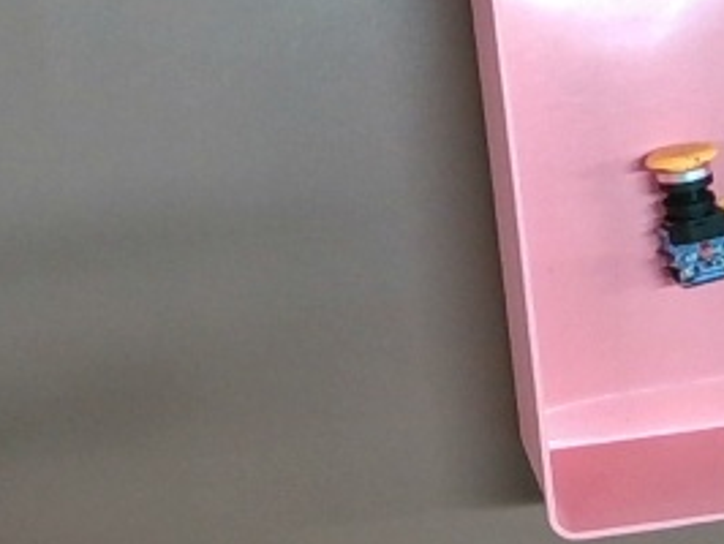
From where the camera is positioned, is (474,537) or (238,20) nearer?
(238,20)

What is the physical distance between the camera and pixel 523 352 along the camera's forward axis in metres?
0.603

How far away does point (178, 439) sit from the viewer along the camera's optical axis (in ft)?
2.134

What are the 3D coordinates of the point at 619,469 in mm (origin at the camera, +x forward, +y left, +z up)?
(640, -148, -115)

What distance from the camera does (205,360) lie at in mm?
642

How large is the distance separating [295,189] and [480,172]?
0.359ft

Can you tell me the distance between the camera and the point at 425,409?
25.97 inches

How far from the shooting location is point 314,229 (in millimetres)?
631

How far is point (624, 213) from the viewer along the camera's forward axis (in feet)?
2.118

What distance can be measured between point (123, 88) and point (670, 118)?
321 millimetres

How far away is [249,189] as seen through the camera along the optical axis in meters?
0.623

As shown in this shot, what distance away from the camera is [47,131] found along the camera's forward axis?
60.6 cm

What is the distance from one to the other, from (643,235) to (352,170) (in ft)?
0.584

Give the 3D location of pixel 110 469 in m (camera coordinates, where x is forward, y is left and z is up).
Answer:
(0.651, 0.159, -0.124)

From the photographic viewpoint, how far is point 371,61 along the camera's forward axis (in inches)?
24.19

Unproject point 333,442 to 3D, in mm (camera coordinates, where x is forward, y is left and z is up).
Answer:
(659, 19, -105)

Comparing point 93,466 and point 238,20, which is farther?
point 93,466

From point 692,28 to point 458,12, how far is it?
0.135 metres

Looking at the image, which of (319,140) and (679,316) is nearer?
(319,140)

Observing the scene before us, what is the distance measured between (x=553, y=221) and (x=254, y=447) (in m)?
0.228

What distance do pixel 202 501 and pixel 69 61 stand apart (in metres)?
0.284
